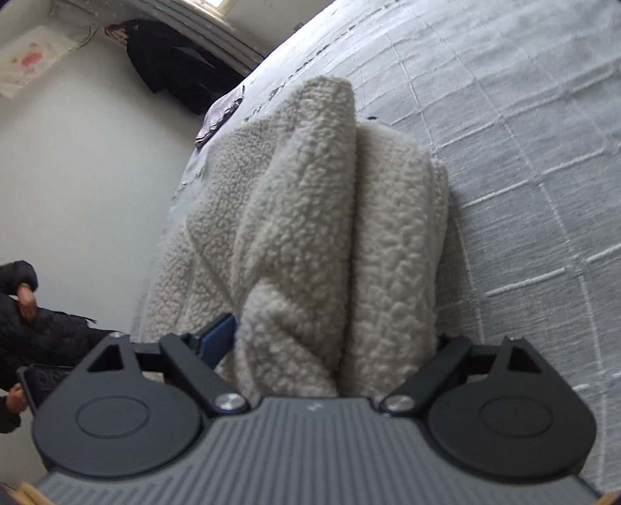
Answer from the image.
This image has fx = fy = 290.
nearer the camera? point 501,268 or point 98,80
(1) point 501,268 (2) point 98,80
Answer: (1)
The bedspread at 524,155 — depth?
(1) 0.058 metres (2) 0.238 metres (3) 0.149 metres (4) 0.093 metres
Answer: (3)
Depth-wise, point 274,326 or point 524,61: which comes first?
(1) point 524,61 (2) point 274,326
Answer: (2)
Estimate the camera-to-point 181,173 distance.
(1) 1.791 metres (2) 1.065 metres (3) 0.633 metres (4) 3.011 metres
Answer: (1)
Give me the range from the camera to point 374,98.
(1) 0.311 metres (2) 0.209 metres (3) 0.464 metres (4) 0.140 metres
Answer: (1)
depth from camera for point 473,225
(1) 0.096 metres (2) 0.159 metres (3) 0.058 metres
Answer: (2)
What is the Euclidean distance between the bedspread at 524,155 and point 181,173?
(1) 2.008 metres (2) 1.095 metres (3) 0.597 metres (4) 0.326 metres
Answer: (1)
